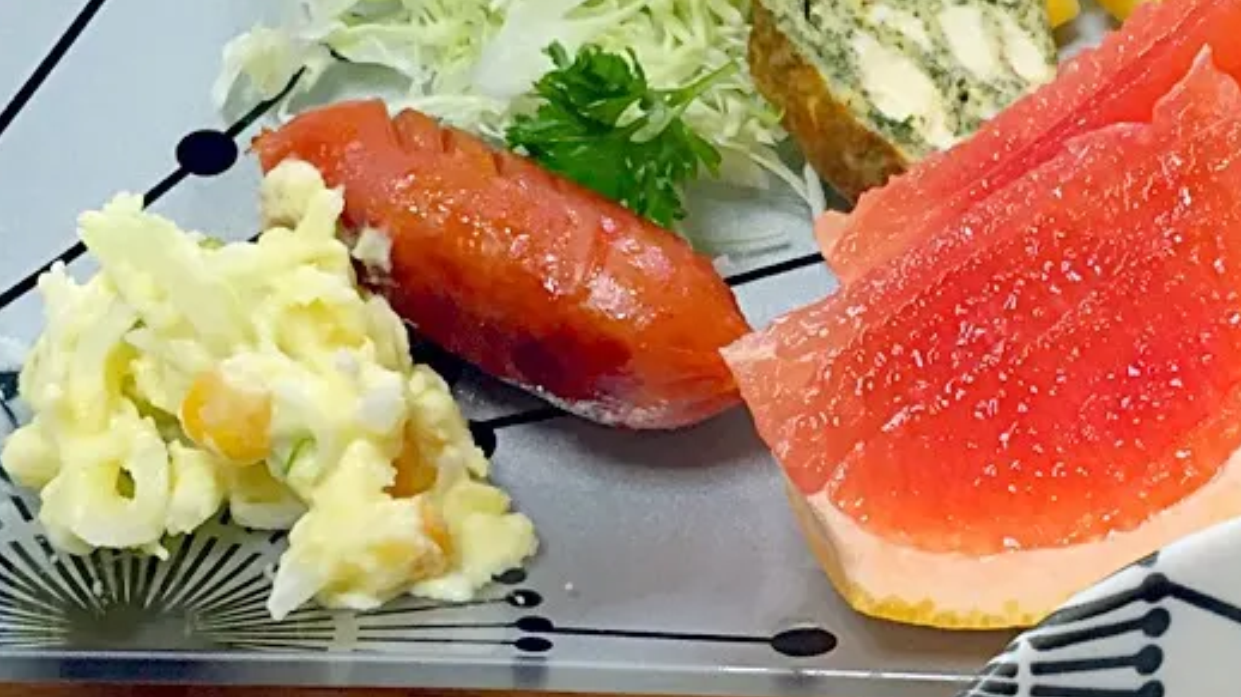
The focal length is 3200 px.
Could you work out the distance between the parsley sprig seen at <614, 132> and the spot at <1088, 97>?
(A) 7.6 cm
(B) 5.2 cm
(A)
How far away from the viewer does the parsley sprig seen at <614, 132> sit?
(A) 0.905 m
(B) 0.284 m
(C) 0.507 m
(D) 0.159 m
(C)
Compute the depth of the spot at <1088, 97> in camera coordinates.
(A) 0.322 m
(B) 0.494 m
(B)
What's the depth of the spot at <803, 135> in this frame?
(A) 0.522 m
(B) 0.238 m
(A)
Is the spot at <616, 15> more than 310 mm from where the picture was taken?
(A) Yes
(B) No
(A)
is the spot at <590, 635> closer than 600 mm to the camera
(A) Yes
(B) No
(A)
